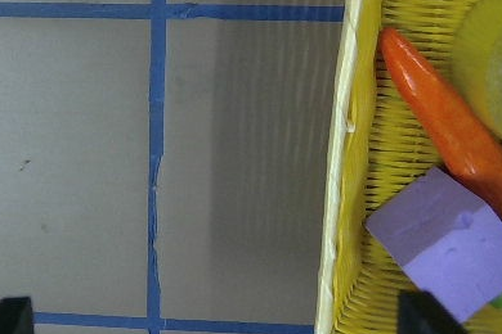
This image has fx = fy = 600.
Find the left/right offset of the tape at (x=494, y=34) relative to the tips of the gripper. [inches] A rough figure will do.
right 7
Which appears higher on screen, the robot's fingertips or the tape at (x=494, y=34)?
the tape at (x=494, y=34)
